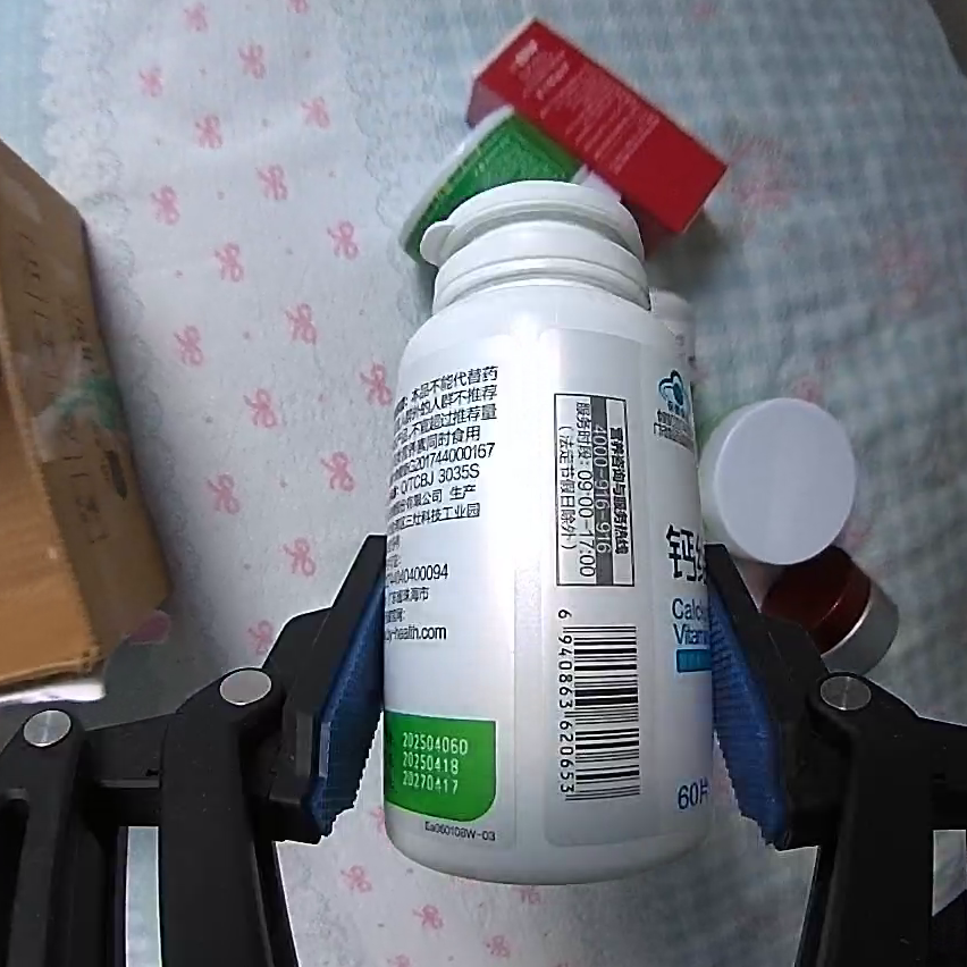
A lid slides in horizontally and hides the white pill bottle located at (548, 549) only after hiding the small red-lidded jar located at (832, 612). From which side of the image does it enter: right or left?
Right.
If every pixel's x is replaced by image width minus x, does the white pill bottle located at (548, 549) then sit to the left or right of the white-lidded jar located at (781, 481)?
Right.
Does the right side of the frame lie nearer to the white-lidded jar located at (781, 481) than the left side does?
Yes.
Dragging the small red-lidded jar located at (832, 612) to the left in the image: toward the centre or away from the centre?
Toward the centre.
